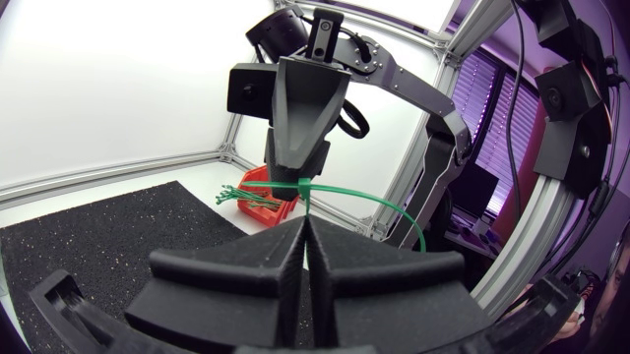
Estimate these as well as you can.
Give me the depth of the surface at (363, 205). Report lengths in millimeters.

Roughly 823 mm.

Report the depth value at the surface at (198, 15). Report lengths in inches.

Roughly 21 in.

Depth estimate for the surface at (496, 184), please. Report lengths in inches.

Roughly 54 in.

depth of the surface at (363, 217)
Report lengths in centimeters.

Roughly 82 cm.

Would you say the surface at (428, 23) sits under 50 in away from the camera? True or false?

True.

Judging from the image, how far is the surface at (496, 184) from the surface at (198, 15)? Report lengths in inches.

Roughly 88 in.

